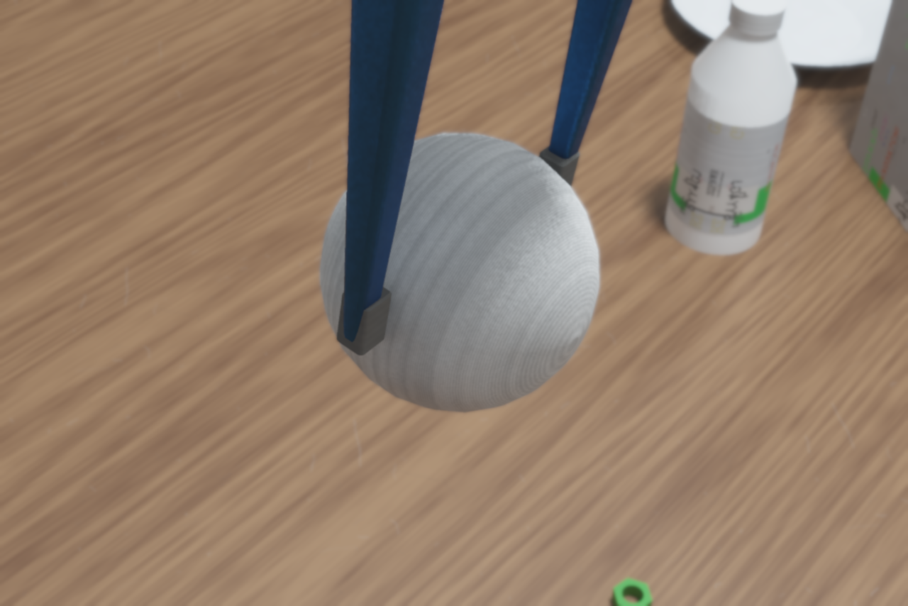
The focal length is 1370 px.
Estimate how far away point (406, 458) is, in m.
0.697
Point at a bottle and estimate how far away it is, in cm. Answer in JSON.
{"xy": [732, 132], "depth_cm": 77.3}
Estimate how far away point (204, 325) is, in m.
0.765
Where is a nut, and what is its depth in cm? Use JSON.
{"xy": [633, 591], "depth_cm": 63.5}
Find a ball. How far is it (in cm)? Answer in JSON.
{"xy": [475, 277], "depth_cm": 29.6}
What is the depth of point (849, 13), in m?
1.051
